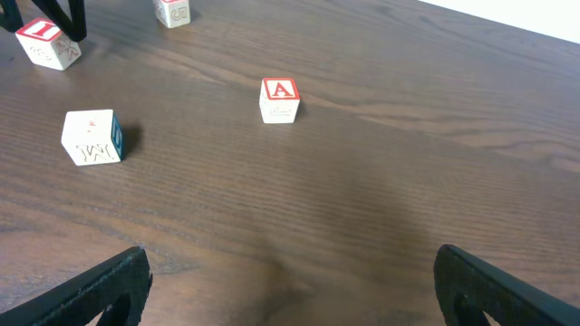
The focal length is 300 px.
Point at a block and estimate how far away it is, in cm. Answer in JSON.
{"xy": [53, 51], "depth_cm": 25.3}
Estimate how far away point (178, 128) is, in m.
0.26
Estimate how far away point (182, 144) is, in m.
0.25
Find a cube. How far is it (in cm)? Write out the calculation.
Position in the image: (278, 94)
Edges: (279, 78), (279, 122)
Span in the image = 122 − 78 = 44 px
Actual span ≈ 4.0 cm
Distance = focal length × actual span ÷ span in the image = 300 × 4.0 ÷ 44 = 27.3 cm
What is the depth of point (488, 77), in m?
0.40
